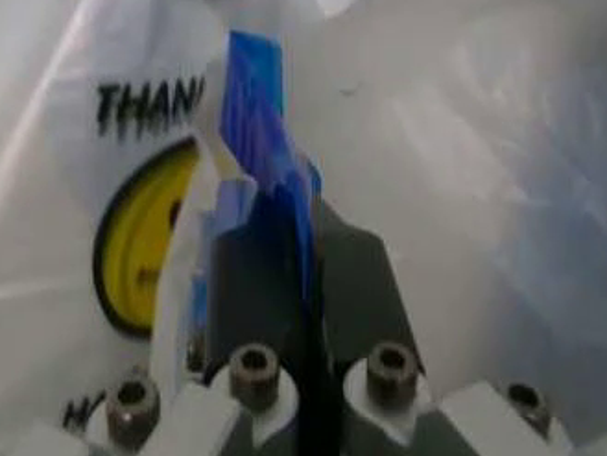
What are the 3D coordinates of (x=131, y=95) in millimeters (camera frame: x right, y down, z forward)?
(-106, -62, 362)

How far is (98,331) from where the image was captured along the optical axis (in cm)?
38.3

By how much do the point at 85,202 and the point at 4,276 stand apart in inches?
2.30

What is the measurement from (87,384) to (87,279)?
5.7 cm

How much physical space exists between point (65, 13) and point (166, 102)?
74mm

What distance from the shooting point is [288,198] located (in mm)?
120

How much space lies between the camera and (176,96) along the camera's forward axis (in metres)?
0.38

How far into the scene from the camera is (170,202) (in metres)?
0.40

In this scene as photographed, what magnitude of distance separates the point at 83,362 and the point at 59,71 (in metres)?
0.14

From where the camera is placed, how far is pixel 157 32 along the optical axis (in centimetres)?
36.6

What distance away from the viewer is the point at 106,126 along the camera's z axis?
358 mm

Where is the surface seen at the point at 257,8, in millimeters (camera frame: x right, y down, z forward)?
(-33, -116, 421)

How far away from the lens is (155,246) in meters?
0.40

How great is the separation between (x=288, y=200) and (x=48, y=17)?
0.29 meters

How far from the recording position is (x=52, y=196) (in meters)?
0.35

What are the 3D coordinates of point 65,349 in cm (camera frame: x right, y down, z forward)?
(-15.3, 5.9, 37.2)

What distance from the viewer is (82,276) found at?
0.37 metres
